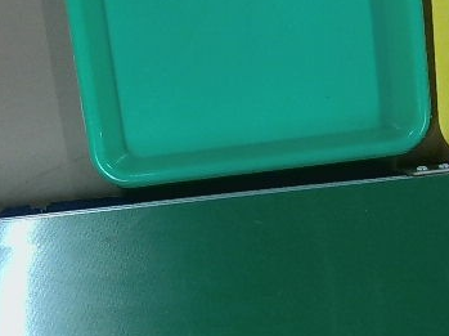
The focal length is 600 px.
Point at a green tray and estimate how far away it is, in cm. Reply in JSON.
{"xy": [248, 40], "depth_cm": 45.3}
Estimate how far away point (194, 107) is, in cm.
46.1
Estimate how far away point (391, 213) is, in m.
0.403
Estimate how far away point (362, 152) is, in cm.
44.2
